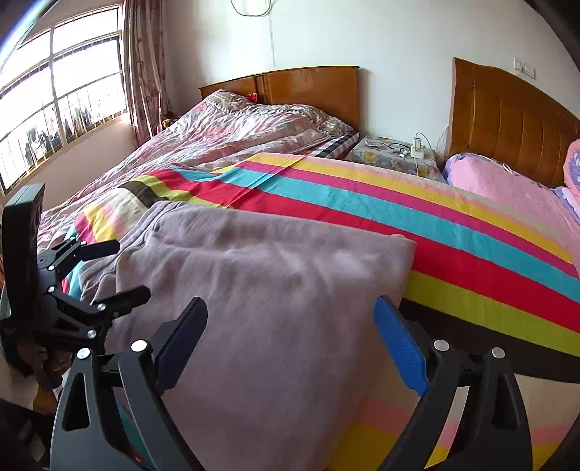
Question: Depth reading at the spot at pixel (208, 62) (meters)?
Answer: 1.505 metres

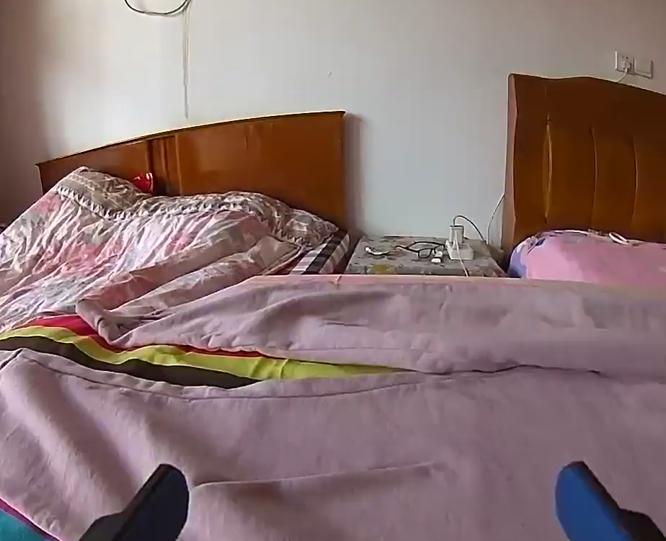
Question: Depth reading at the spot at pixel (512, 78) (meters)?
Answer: 1.429 metres

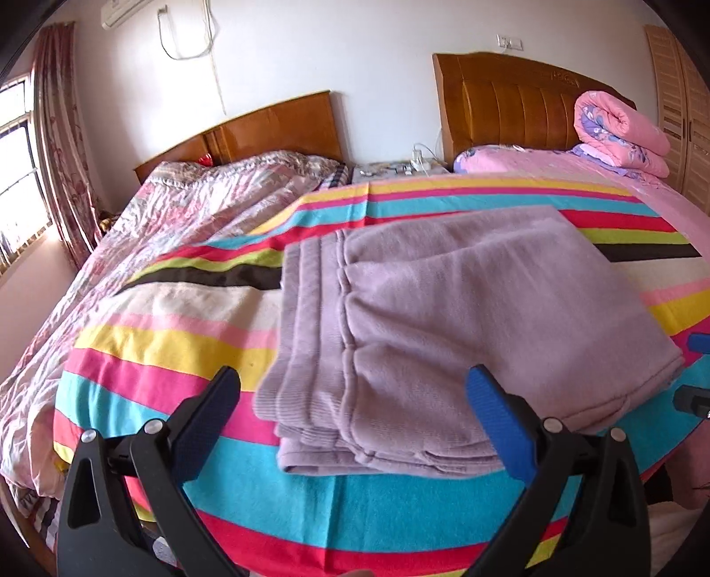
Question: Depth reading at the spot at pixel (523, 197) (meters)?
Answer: 0.395 metres

